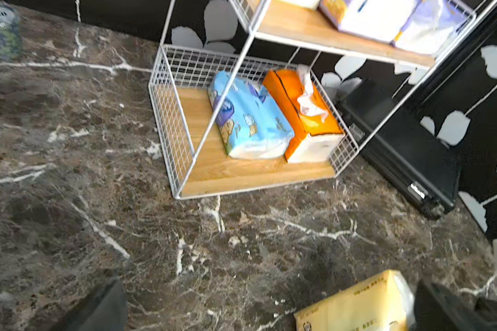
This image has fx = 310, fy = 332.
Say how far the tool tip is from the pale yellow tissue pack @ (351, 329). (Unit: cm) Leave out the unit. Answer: 26
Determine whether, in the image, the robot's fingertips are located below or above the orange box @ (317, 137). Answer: below
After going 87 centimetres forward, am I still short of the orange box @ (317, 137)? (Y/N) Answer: N
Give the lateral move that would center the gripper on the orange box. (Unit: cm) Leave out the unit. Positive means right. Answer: +7
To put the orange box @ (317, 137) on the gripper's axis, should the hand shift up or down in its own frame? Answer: down
